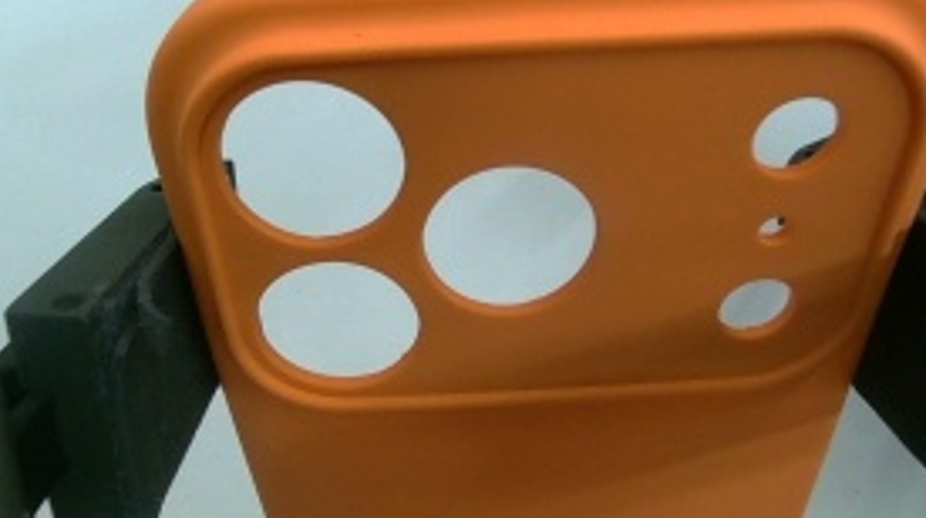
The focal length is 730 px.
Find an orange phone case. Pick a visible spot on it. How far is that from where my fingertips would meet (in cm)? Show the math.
Where the fingertips would meet: at (512, 208), depth ≈ 11.2 cm
Orange phone case: at (580, 452), depth ≈ 9.1 cm
Forward = object depth − fingertip depth = 9.1 − 11.2 = -2.1 cm
Right of the fingertips ≈ 0.7 cm
Down from the fingertips ≈ 3.0 cm
Distance = √(forward² + right² + down²) = √((-2.1)² + 0.7² + 3.0²) = 3.7 cm
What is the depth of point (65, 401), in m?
0.07
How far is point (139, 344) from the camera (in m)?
0.07
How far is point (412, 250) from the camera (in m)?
0.08
